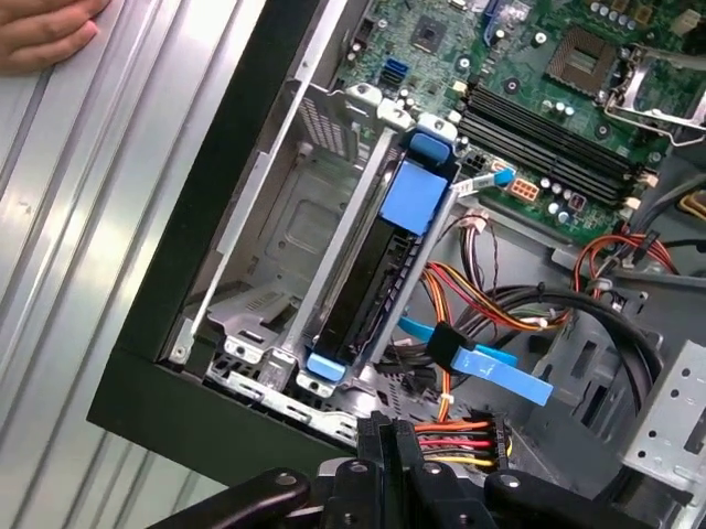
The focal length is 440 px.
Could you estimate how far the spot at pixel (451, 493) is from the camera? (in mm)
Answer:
roughly 97 millimetres
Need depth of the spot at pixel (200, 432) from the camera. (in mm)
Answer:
roughly 178 millimetres
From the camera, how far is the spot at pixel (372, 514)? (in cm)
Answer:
roughly 8.6 centimetres
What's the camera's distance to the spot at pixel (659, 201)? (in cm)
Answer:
roughly 31.9 centimetres
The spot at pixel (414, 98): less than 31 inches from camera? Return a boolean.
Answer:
true
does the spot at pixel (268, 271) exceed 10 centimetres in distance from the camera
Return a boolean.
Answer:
true
